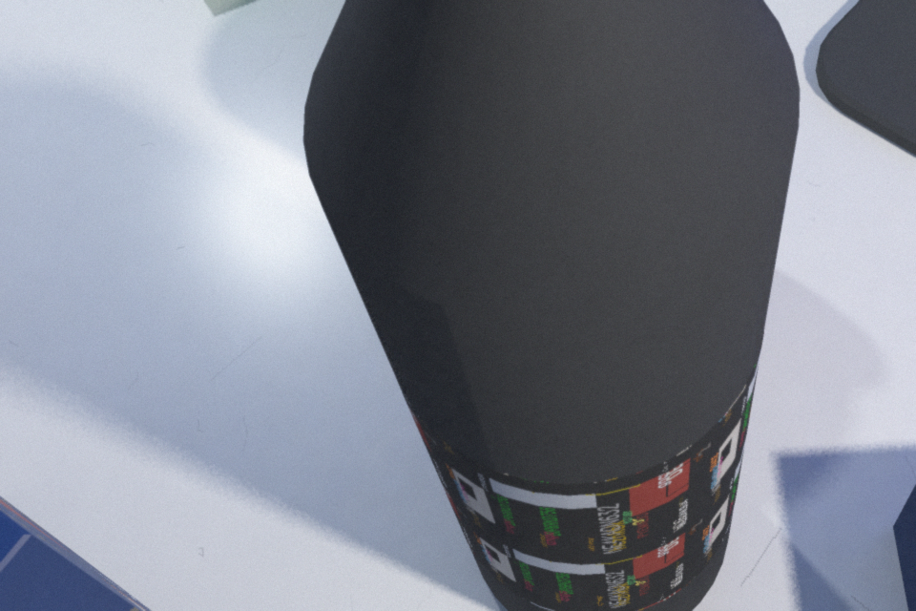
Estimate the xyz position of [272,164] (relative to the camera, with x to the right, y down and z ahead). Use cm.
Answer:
(-7.7, -5.8, 51.3)

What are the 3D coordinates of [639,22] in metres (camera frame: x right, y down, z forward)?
(0.026, -0.040, 0.177)

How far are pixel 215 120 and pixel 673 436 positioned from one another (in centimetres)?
32.6

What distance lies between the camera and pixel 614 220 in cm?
19.1

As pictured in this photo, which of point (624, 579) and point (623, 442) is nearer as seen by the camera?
point (623, 442)

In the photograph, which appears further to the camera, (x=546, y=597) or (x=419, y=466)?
(x=419, y=466)

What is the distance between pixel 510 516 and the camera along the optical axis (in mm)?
298

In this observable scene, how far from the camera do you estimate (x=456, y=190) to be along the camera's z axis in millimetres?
191

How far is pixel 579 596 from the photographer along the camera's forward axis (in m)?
0.348

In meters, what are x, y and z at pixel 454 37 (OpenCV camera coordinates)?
(0.000, -0.038, 0.177)

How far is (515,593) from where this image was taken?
1.222 ft

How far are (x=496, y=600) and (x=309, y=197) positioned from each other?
0.182 metres

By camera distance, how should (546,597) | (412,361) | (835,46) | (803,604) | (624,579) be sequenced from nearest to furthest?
1. (412,361)
2. (624,579)
3. (546,597)
4. (803,604)
5. (835,46)

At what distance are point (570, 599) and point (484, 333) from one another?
0.166m

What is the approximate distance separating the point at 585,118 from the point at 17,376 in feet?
1.181

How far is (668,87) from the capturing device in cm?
18.4

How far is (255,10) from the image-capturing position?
0.555 meters

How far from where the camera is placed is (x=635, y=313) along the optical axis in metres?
0.203

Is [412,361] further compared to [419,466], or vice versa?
[419,466]

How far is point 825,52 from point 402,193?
0.340m

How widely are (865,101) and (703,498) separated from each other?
230 millimetres

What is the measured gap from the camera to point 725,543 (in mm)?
390

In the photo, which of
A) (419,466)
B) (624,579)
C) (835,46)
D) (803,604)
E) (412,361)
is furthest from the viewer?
(835,46)
